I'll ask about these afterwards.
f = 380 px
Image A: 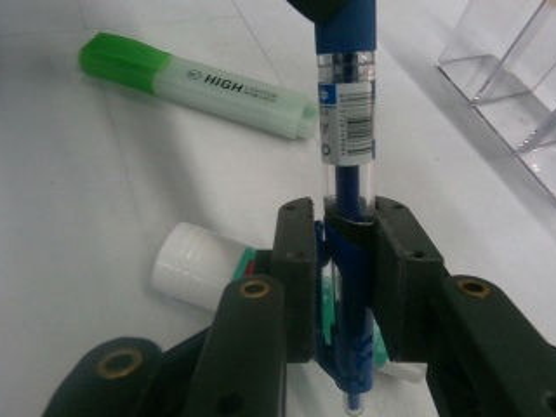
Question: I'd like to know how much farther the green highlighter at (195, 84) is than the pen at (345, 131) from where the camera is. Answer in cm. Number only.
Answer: 10.3

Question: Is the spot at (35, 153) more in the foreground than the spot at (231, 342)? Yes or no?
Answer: No

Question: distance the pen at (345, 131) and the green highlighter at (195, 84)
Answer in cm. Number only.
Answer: 12.4

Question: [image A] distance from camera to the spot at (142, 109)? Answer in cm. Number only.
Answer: 18.9

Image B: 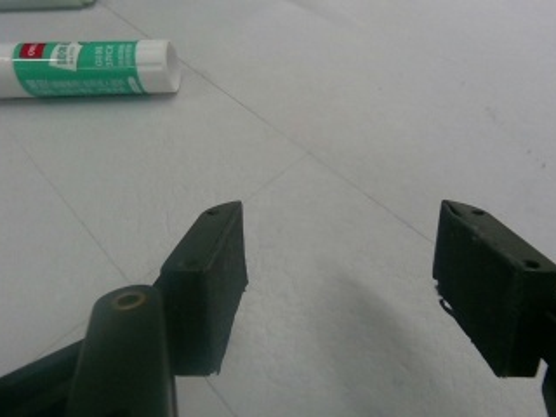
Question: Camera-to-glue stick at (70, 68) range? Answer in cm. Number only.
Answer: 18.3

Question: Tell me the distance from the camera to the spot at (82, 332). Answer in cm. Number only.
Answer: 13.2

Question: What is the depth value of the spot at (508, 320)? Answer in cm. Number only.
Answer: 6.9

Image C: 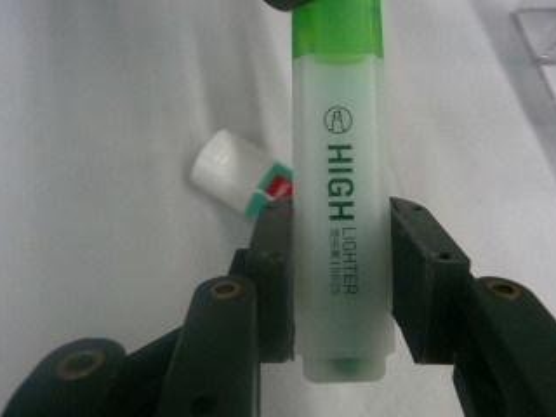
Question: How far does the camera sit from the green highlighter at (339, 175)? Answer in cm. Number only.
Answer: 8.1

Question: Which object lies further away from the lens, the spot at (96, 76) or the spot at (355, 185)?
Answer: spot at (96, 76)

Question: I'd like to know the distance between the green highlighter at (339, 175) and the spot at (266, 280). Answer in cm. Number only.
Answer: 2.8

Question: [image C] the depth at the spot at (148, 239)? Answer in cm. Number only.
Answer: 15.4

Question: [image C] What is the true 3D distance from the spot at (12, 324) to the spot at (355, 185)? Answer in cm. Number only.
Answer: 13.2

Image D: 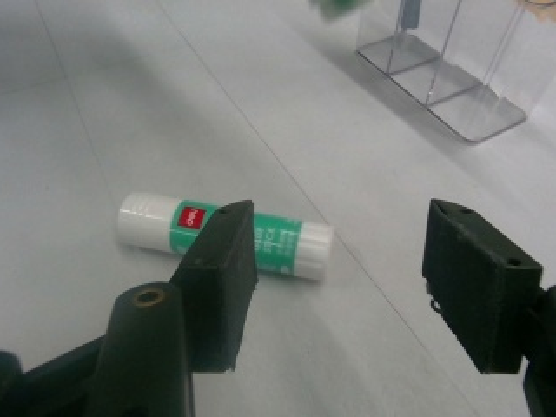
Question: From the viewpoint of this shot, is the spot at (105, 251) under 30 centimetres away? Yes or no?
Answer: Yes

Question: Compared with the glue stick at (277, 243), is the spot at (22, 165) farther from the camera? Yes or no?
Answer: Yes

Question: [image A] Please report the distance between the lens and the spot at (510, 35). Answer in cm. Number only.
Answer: 19.0

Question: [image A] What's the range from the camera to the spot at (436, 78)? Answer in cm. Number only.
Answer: 23.8

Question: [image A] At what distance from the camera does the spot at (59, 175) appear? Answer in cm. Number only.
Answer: 16.3

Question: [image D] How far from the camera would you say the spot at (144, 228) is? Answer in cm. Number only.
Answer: 17.0

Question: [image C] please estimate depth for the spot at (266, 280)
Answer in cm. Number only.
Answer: 7.0

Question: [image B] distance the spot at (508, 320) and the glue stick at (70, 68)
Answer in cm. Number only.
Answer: 20.1

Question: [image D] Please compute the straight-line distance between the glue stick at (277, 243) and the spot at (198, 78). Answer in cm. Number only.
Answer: 16.6

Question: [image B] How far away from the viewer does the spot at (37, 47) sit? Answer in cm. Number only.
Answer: 18.4

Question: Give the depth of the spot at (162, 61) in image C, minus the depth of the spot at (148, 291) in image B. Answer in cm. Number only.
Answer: 11.2

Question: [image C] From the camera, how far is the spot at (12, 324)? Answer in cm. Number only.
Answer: 13.9

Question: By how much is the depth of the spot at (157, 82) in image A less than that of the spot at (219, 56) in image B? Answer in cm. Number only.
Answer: 3.2

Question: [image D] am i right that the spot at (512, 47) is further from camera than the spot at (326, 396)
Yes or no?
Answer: Yes

